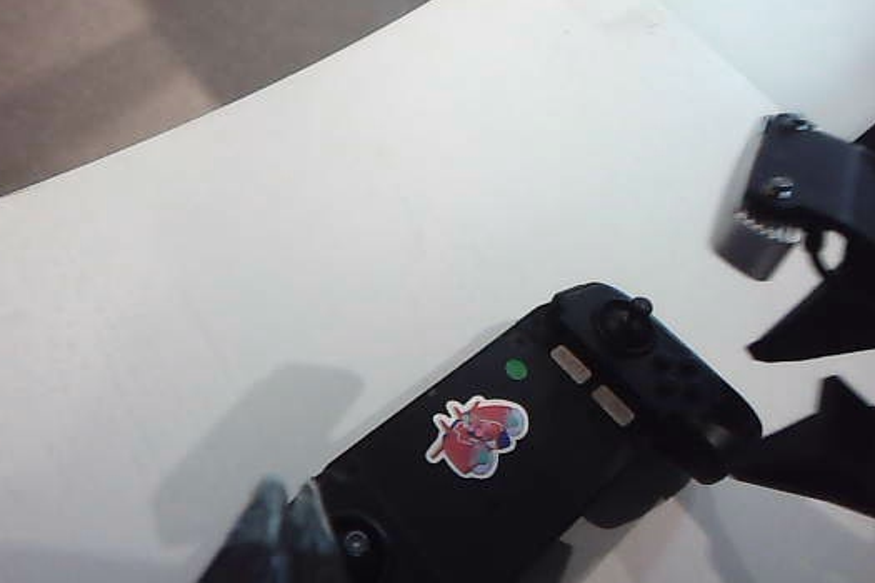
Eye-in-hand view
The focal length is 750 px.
Q: How far should the jaws open to grab the red sticker at (482, 427)? Measure in cm. Reply in plain English.
A: To fit around the red sticker at (482, 427), the fingers should spread 4 cm.
Q: What's the range from the camera to the red sticker at (482, 427)? Measure in cm. Reply in plain English.
A: The estimated depth of the red sticker at (482, 427) from the camera is 33 cm.
